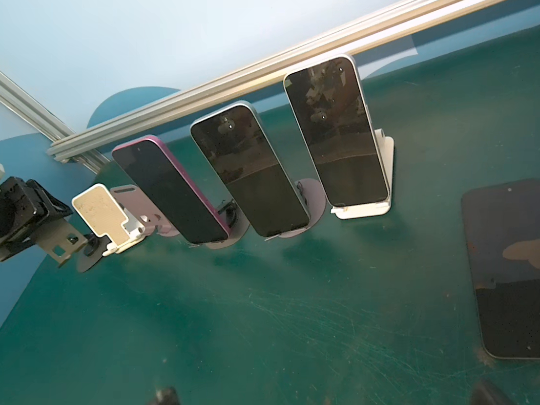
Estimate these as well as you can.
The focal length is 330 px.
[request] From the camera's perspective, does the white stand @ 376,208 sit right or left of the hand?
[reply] right
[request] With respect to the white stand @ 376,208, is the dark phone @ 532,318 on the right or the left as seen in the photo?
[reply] right
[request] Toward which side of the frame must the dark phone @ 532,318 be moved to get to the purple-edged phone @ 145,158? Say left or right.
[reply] left
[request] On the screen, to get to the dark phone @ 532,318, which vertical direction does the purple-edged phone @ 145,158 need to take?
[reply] down
